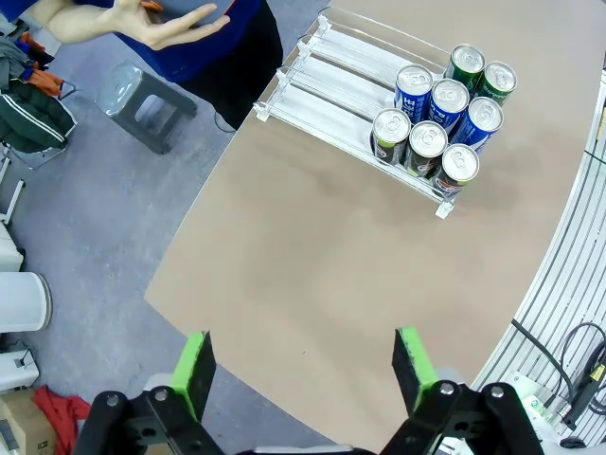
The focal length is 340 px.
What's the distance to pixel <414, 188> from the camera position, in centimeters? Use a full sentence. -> From where the picture was taken, pixel <414, 188> is about 53.4 centimeters away.
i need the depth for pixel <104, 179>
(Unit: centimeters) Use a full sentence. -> The distance between the lens and pixel <104, 179> is 172.5 centimeters.
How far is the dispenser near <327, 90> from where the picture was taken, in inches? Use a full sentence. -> The dispenser near <327, 90> has a depth from the camera of 22.8 inches.
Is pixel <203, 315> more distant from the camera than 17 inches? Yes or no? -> Yes
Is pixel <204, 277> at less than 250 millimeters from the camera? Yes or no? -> No
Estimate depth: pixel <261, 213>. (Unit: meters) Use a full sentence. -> From the viewpoint of this photo, pixel <261, 213> is 0.586 meters away.
